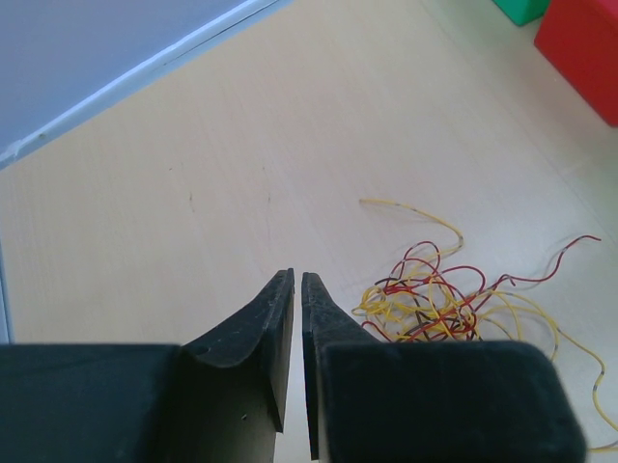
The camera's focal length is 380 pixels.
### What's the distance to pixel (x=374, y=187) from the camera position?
Around 12.7 in.

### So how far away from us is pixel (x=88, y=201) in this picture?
Roughly 15.3 in.

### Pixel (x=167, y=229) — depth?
Maybe 14.1 in.

